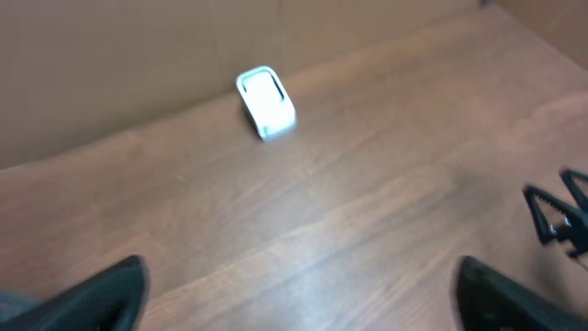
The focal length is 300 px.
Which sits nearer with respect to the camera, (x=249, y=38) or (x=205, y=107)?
(x=249, y=38)

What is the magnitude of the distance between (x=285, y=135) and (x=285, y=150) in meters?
0.039

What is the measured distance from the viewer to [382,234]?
569 millimetres

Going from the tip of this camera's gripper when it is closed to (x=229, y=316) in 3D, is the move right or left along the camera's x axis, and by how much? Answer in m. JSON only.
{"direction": "left", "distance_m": 0.109}

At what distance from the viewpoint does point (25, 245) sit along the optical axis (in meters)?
0.540

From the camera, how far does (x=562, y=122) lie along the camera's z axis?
0.715m

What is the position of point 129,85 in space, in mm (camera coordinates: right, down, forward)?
(-334, -163, 596)

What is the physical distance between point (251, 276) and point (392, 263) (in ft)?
0.843

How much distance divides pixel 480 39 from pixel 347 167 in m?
0.606

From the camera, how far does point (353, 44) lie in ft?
2.621

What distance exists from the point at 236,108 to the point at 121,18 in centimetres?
28.4

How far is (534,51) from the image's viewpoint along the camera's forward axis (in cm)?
83.8

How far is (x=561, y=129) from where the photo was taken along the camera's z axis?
0.705 metres

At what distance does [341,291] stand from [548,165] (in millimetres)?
549

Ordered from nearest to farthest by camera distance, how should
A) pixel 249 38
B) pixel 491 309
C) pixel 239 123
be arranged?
1. pixel 491 309
2. pixel 249 38
3. pixel 239 123

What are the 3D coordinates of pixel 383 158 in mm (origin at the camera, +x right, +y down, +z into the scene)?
(193, -17, 651)

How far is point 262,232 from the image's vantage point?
1.855 feet

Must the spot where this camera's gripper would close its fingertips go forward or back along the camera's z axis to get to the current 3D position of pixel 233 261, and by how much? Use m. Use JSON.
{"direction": "forward", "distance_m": 0.442}

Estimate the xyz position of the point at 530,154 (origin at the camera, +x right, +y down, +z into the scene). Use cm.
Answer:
(53.2, -2.8, 66.8)

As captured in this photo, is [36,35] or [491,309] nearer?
[491,309]

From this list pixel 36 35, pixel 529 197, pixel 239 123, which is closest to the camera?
pixel 529 197

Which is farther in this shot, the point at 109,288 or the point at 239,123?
the point at 239,123

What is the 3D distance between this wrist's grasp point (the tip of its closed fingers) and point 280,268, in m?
0.464

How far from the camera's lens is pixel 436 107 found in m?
0.726

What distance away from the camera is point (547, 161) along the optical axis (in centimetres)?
65.9

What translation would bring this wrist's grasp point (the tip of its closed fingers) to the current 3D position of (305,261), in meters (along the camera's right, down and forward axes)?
(0.020, 0.139, 0.446)

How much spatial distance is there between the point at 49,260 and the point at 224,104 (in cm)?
45.6
